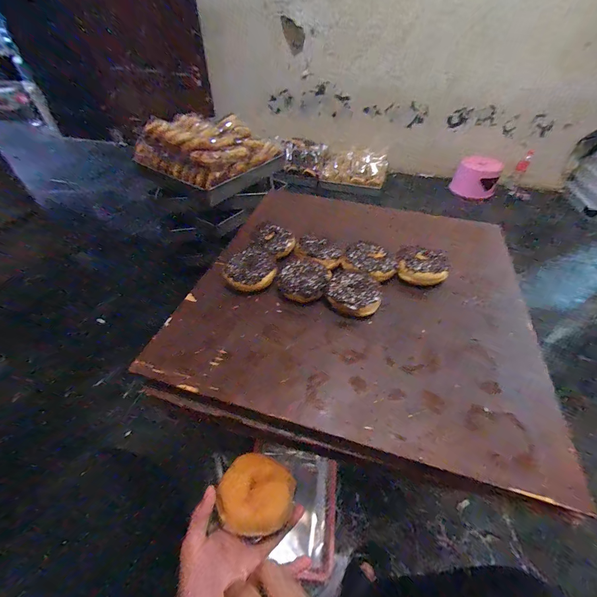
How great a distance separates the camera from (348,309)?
45.8 centimetres

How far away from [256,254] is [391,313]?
0.266m

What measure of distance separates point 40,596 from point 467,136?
7.908 feet

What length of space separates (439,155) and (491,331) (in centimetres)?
186.6

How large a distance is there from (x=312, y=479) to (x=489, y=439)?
1.577 feet

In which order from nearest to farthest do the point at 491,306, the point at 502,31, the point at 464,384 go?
the point at 464,384 → the point at 491,306 → the point at 502,31

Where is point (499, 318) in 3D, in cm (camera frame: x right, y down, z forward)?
(33.7, 3.3, 47.8)

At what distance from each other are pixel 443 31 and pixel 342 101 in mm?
613

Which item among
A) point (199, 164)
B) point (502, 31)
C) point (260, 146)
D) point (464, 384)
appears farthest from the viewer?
point (502, 31)

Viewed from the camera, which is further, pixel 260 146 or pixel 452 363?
pixel 260 146

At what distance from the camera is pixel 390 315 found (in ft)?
1.553

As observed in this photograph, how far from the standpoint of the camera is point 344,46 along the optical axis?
1697 millimetres

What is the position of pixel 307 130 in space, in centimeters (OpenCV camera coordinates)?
(6.4, -120.6, 204.5)

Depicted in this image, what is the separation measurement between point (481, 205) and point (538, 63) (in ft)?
2.506

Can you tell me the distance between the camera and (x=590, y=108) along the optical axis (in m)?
1.551

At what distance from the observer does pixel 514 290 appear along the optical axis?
52.8 cm

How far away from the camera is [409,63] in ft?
5.432

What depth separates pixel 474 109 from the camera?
67.33 inches

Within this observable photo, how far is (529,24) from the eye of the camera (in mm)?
1490

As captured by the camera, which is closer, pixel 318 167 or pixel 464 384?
pixel 464 384

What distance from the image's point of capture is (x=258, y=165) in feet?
3.367

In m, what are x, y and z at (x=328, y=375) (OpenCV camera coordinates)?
(0.043, 0.109, 0.404)

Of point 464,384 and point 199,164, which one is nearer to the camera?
point 464,384
